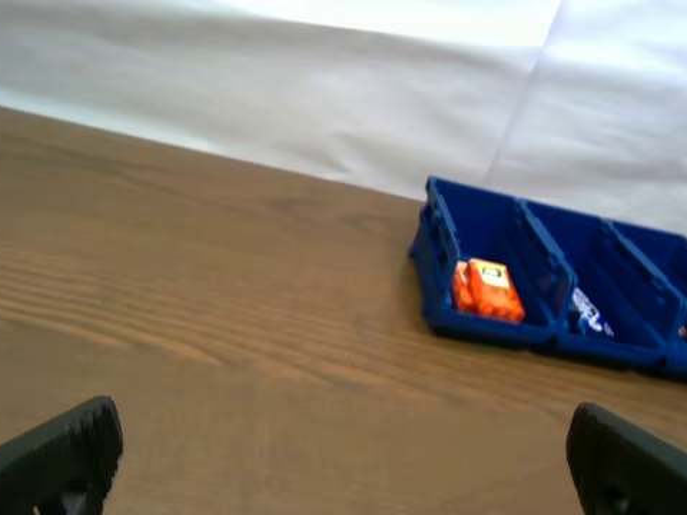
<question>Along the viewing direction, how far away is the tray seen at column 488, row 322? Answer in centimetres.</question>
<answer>From the lens, the tray seen at column 488, row 322 is about 37.4 centimetres away.</answer>
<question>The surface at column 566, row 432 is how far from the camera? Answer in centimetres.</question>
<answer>In camera coordinates, the surface at column 566, row 432 has a depth of 33.6 centimetres.</answer>
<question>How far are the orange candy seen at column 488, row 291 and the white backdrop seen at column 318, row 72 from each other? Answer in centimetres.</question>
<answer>The vector from the orange candy seen at column 488, row 291 to the white backdrop seen at column 318, row 72 has a length of 31.5 centimetres.</answer>
